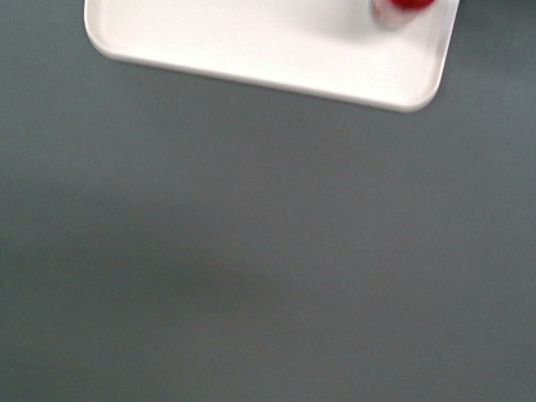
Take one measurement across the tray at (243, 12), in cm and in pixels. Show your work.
Physical span ~ 38.4 cm
Opposite edges: (85, 25), (452, 25)
Apparent span = 452 - 85 = 367 px
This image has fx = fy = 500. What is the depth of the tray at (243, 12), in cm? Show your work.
Depth = focal length * physical span / apparent span = 500 * 38.4 / 367 = 52.3 cm
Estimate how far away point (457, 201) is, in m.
0.57
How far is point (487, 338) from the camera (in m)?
0.62
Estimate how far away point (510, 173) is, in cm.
56.2
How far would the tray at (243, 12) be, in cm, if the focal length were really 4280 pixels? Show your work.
Depth = focal length * physical span / apparent span = 4280 * 38.4 / 367 = 447.8 cm
